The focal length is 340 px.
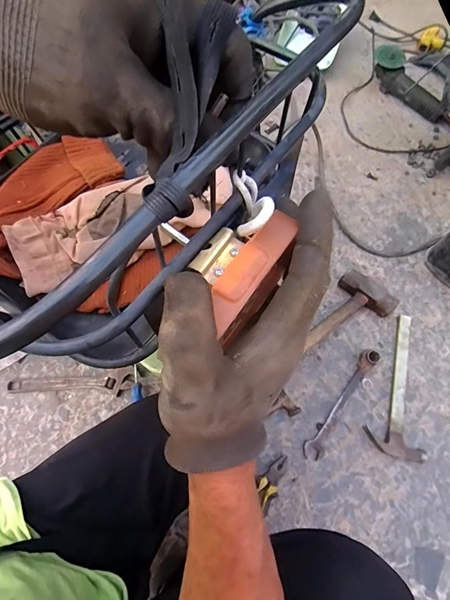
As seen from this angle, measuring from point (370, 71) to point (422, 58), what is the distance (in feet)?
0.62

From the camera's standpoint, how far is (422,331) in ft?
2.75

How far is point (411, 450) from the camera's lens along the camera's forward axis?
2.298 feet

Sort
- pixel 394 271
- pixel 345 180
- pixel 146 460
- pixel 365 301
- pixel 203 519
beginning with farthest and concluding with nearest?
pixel 345 180 → pixel 394 271 → pixel 365 301 → pixel 146 460 → pixel 203 519

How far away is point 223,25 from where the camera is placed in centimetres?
14.4

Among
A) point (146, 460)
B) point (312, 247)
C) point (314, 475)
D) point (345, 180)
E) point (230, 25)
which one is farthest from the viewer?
point (345, 180)

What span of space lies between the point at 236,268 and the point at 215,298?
0.067 feet

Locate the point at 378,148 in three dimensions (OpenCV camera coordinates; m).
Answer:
(0.484, -0.478, 1.078)

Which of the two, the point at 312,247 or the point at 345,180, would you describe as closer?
the point at 312,247

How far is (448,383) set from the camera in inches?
30.83

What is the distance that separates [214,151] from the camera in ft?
0.46

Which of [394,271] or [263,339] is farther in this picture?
[394,271]

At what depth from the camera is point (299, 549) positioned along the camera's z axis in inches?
13.76

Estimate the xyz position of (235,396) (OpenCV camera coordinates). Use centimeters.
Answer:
(0.5, 4.9, 17.0)

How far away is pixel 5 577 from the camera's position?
12.68 inches

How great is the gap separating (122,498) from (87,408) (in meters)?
0.36

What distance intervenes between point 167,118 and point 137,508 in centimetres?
45.6

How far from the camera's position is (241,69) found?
0.16 m

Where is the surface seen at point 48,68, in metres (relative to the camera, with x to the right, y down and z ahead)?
(-0.065, -0.085, 0.125)

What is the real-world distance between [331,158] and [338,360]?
0.63 m

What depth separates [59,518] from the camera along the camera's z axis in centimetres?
39.9

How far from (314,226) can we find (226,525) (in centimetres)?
18.1

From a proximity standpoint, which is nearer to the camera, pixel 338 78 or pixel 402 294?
pixel 402 294
